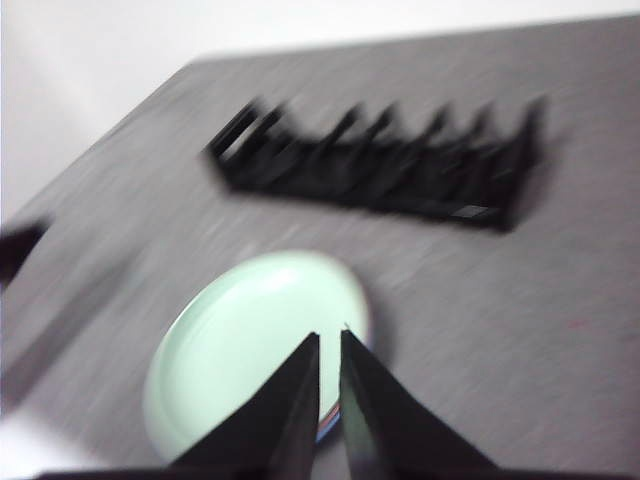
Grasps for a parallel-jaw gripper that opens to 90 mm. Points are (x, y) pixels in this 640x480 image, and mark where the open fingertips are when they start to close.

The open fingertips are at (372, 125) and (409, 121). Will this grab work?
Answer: No

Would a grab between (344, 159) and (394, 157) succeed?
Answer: Yes

